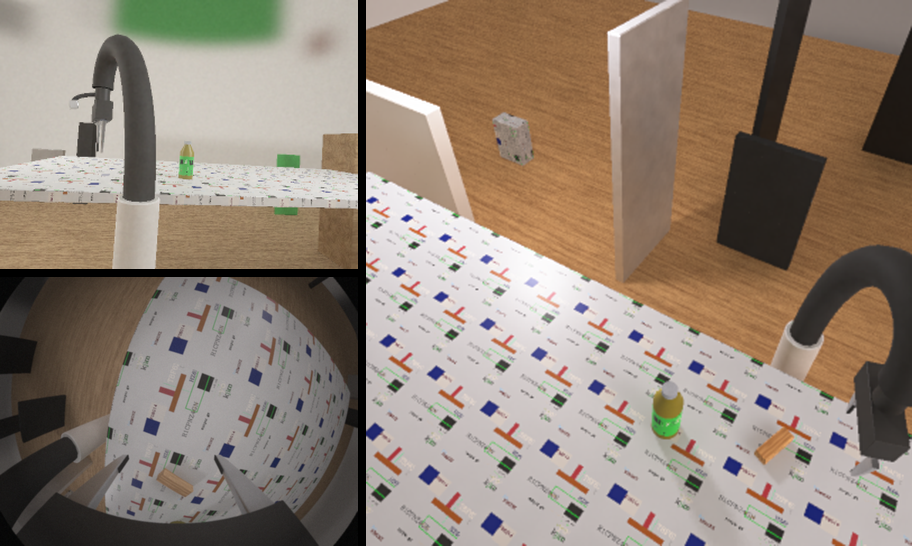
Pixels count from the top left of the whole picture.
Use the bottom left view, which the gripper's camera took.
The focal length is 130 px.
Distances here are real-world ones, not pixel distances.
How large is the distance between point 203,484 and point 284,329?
1.408 ft

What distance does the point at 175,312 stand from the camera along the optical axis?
0.196 meters

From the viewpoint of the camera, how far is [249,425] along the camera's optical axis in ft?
0.757

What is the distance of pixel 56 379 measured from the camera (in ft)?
3.312

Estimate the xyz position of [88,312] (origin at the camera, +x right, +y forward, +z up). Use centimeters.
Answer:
(-102.6, 85.7, 112.2)

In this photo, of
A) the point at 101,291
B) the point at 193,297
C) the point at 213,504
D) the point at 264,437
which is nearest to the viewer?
the point at 193,297

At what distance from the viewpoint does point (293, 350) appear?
193 millimetres

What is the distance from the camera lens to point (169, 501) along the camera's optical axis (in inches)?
10.84

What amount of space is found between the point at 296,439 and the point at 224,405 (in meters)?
0.250

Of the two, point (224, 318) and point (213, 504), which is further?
point (213, 504)

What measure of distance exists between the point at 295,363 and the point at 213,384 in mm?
226

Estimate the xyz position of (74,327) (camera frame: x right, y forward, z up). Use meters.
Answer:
(-1.218, 0.890, 0.985)

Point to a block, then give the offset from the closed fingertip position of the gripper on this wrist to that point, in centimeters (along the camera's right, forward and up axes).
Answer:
(174, 483), offset (0.1, 8.8, -9.1)

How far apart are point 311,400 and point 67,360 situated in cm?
186.9

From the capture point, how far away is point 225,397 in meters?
0.223

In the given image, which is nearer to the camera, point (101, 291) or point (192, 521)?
point (192, 521)

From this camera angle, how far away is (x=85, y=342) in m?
0.929

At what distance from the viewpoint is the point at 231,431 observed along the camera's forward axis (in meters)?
0.234
